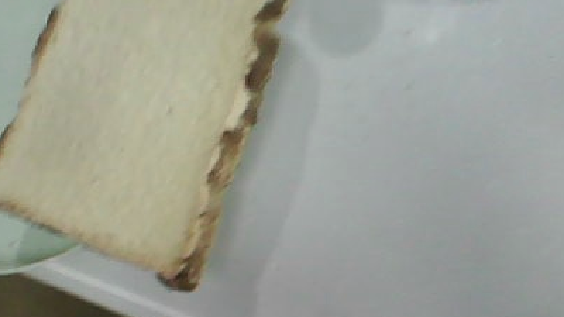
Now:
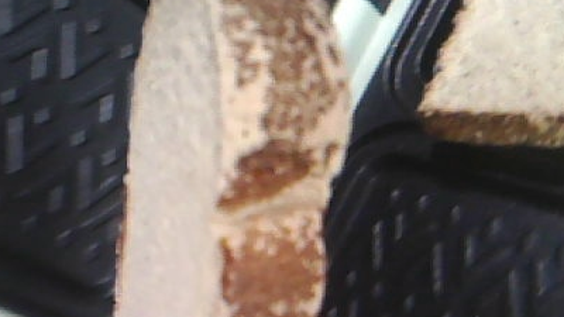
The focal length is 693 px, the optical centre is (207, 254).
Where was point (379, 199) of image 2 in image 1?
out of view
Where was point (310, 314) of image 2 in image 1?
moved
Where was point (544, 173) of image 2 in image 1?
out of view
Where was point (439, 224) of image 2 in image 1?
out of view
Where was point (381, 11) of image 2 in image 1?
out of view
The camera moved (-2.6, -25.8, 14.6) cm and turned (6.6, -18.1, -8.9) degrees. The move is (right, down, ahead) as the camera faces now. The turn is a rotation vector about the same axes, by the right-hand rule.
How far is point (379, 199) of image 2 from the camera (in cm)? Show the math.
Match in image 1: out of view, so can't triangulate
Depth ≈ 25.0 cm
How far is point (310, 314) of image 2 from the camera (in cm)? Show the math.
Match in image 1: it moved, so can't triangulate
Depth ≈ 8.5 cm
